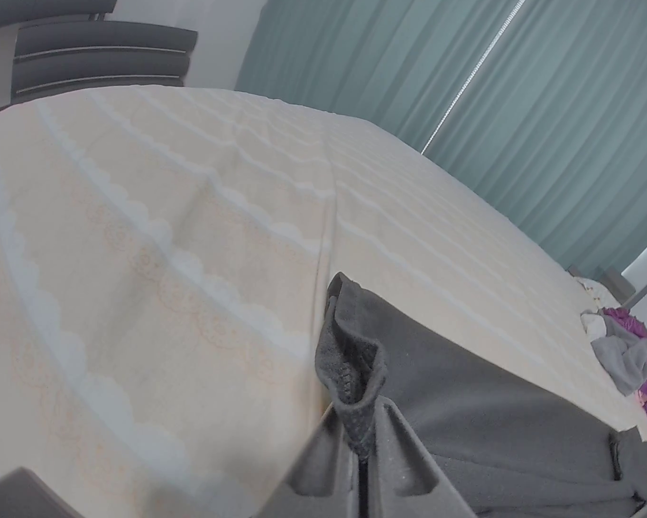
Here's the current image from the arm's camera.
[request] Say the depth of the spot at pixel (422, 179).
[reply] 60 cm.
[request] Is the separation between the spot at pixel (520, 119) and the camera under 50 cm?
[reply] No.
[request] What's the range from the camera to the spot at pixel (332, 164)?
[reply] 36 cm.
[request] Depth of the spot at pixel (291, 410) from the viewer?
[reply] 10 cm.
